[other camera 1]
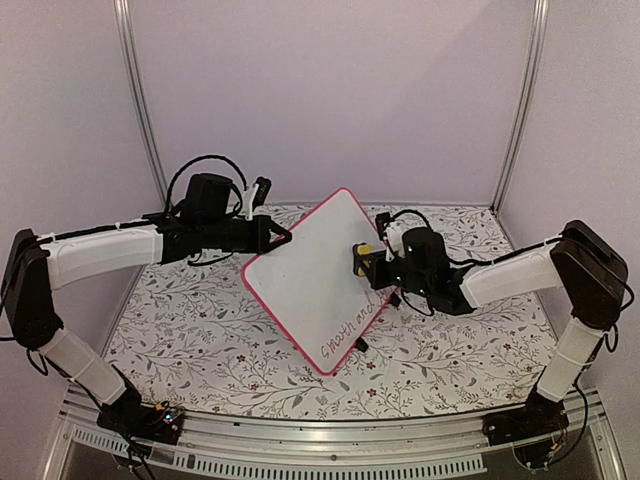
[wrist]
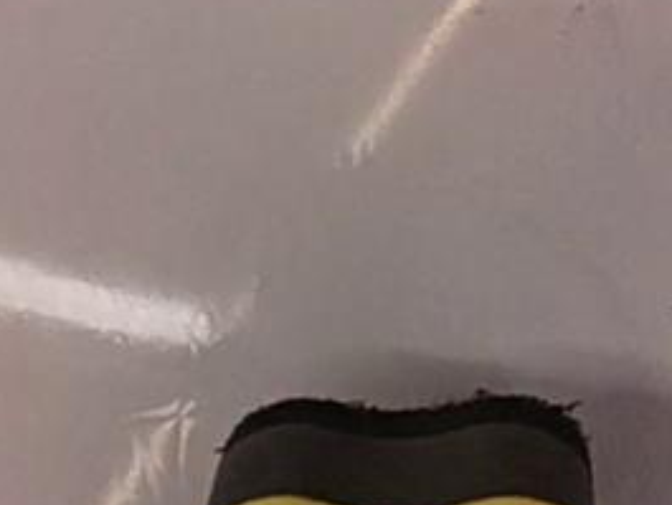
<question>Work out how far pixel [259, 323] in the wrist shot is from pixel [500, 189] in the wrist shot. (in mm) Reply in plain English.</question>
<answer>approx 36 millimetres</answer>
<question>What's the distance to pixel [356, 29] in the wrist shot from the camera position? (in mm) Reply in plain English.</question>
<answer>Its depth is about 110 millimetres.</answer>
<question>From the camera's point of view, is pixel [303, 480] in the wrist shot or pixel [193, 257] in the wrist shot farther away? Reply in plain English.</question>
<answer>Pixel [193, 257] in the wrist shot is the farther one.</answer>
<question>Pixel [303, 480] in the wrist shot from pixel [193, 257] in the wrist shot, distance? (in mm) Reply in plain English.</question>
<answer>45 millimetres</answer>
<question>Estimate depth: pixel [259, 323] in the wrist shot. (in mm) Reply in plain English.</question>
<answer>113 millimetres or so.</answer>
